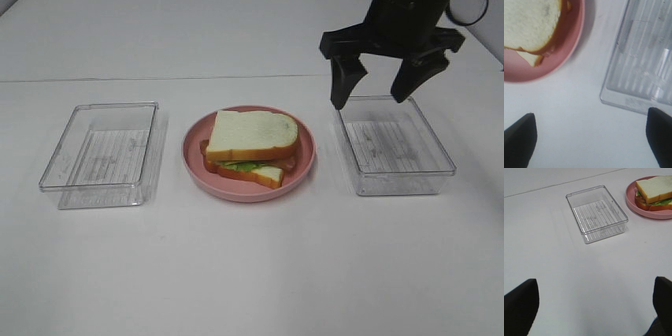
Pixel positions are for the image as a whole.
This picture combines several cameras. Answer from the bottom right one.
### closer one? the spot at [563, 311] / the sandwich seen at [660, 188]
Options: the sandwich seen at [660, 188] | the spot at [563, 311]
the spot at [563, 311]

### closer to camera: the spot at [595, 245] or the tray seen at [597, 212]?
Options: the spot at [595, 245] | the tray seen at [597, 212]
the spot at [595, 245]

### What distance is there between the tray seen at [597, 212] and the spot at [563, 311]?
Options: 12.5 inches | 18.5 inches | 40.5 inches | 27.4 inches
12.5 inches

